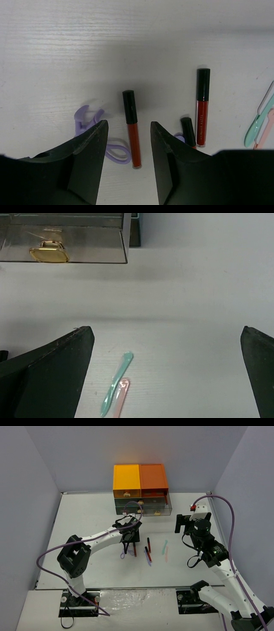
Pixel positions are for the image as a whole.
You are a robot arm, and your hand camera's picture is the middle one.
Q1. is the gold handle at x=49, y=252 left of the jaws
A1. yep

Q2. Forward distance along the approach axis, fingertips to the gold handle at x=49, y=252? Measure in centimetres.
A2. about 12.2 centimetres

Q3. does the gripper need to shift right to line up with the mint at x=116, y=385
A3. nope

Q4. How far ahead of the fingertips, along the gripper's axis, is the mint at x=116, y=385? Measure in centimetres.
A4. about 6.9 centimetres

